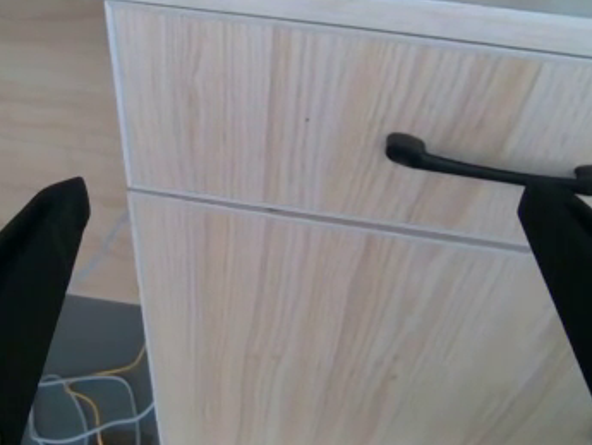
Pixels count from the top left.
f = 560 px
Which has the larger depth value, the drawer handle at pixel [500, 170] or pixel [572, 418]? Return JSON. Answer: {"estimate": "pixel [572, 418]"}
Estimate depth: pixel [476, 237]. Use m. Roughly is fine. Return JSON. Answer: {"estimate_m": 0.37}
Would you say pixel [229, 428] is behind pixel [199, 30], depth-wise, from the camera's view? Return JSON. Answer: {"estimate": true}
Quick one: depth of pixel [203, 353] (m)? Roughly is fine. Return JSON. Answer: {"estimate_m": 0.51}
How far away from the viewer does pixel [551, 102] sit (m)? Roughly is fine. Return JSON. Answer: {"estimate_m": 0.30}
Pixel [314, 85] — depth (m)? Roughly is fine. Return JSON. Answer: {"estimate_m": 0.31}
